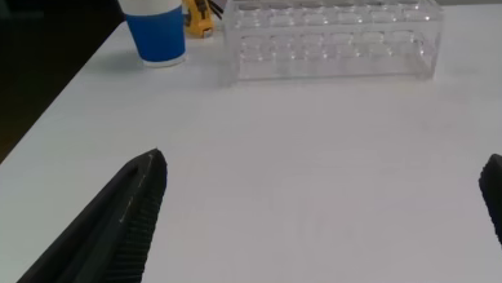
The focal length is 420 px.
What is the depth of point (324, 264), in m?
0.28
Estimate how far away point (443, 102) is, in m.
0.44
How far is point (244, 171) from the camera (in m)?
0.36
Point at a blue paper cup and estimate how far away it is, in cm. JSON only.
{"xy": [152, 9], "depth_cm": 47.8}
